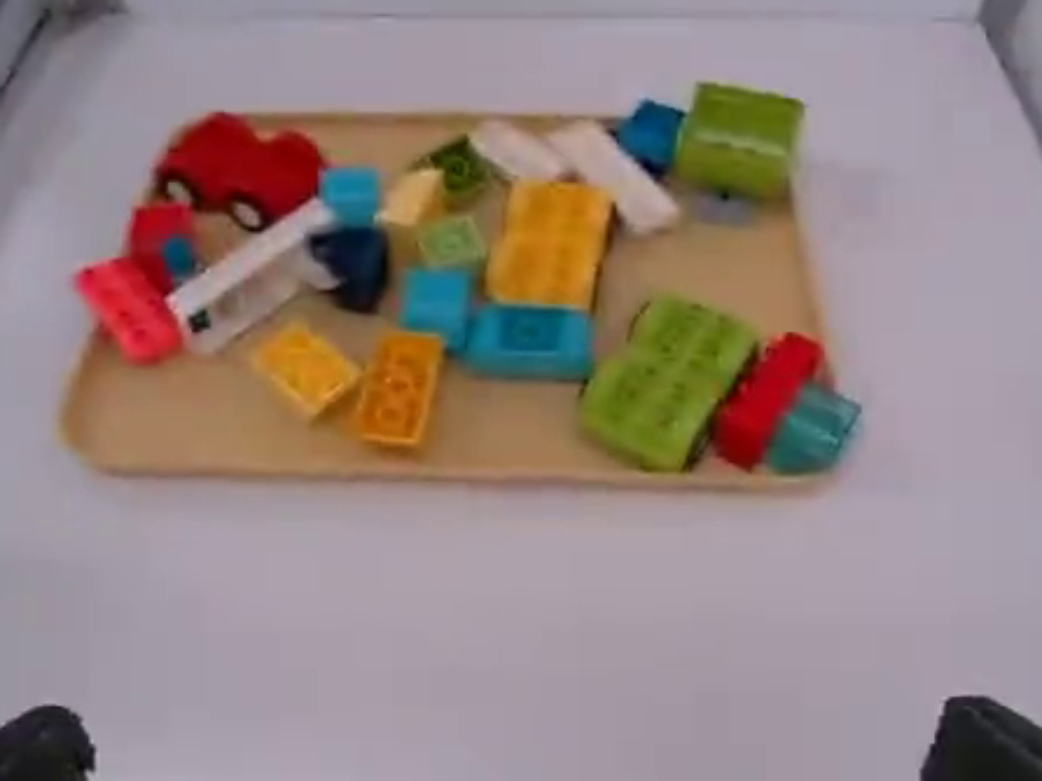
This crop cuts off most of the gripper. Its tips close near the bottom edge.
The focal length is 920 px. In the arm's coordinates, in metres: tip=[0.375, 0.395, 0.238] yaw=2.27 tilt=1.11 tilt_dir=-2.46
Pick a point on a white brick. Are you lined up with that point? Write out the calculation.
White brick: pixel (255, 279)
Spot straight below the gripper: below the image
Offset right in the image ≈ -0.128 m
Offset up in the image ≈ 0.314 m
Image right, in the arm's axes = (cos(yaw), sin(yaw)) = (cos(2.27), sin(2.27)) = (-0.644, 0.765)
Image up, in the arm's axes = (-sin(yaw), cos(yaw)) = (-0.765, -0.644)
Move = offset right · image right + offset up · image up = -0.128 · (-0.644, 0.765) + 0.314 · (-0.765, -0.644) = (-0.158, -0.300) m
Target = tip + move = (0.375, 0.395) + (-0.158, -0.300) = (0.217, 0.095) m
Distance to move = √((-0.158)² + (-0.300)²) = 0.339 m
Lined up (within 0.02 m)? 0.339 ≥ 0.02, so no
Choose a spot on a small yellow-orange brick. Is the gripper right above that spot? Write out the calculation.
Small yellow-orange brick: pixel (307, 368)
Spot straight below the gripper: below the image
Offset right in the image ≈ -0.096 m
Offset up in the image ≈ 0.261 m
Image right, in the arm's axes = (cos(yaw), sin(yaw)) = (cos(2.27), sin(2.27)) = (-0.644, 0.765)
Image up, in the arm's axes = (-sin(yaw), cos(yaw)) = (-0.765, -0.644)
Move = offset right · image right + offset up · image up = -0.096 · (-0.644, 0.765) + 0.261 · (-0.765, -0.644) = (-0.138, -0.242) m
Target = tip + move = (0.375, 0.395) + (-0.138, -0.242) = (0.237, 0.153) m
Distance to move = √((-0.138)² + (-0.242)²) = 0.279 m
Lined up (within 0.02 m)? 0.279 ≥ 0.02, so no
